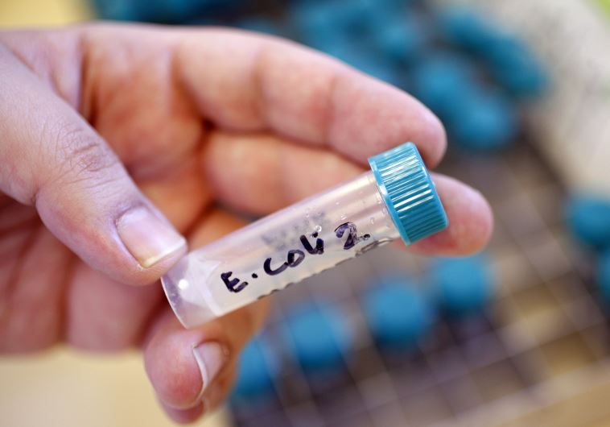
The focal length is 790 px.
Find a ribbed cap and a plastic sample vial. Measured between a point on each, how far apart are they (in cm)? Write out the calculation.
Ribbed cap: at (409, 192), depth ≈ 14.7 cm
Plastic sample vial: at (308, 237), depth ≈ 15.4 cm
Offset across the image ≈ 2.0 cm
Depth offset = 15.4 − 14.7 = 0.7 cm
Distance = √(offset across the image² + depth offset²) = √(2.0² + 0.7²) = 2.1 cm
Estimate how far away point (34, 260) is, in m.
0.188
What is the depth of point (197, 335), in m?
0.166
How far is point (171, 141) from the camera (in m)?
0.191
